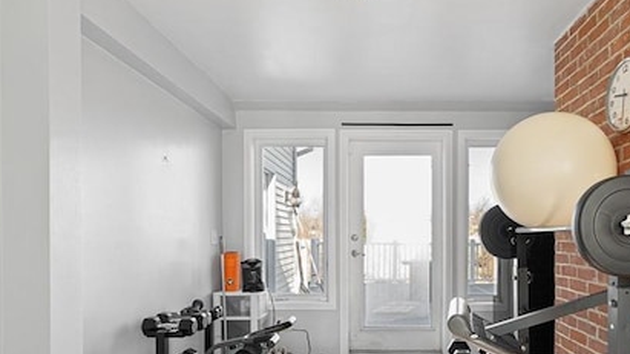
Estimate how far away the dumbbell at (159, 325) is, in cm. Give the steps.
Opposite edges: (141, 325), (181, 325)
Actual size: about 23.6 cm
Apparent size = 181 - 141 = 40 px
Focal length: about 560 px
Distance from the camera = focal length * actual size / apparent size = 560 * 23.6 / 40 = 330.4 cm
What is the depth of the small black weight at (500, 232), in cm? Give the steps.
Opposite edges: (498, 205), (498, 258)
Actual size: about 34.3 cm
Apparent size = 258 - 205 = 53 px
Distance from the camera = focal length * actual size / apparent size = 560 * 34.3 / 53 = 362.4 cm
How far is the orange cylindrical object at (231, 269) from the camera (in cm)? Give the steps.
Opposite edges: (230, 251), (231, 292)
Actual size: about 35.8 cm
Apparent size = sqrt((231 - 230)^2 + (292 - 251)^2) = 41 px
Distance from the camera = focal length * actual size / apparent size = 560 * 35.8 / 41 = 489.0 cm
